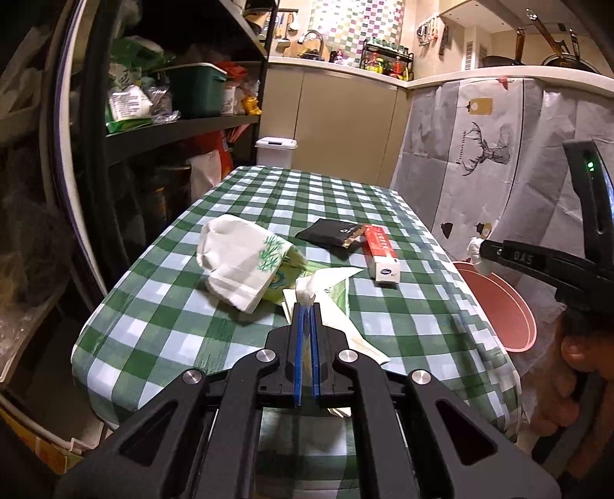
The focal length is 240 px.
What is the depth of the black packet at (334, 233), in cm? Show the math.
True span ≈ 8.4 cm
Endpoints: (303, 229), (357, 237)
Apparent span = √((357 − 303)² + (237 − 229)²) = 55 px
Depth = focal length × true span / apparent span = 240 × 8.4 / 55 = 36.7 cm
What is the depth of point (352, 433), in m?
0.128
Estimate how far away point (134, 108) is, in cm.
25.8
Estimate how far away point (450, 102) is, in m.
0.650
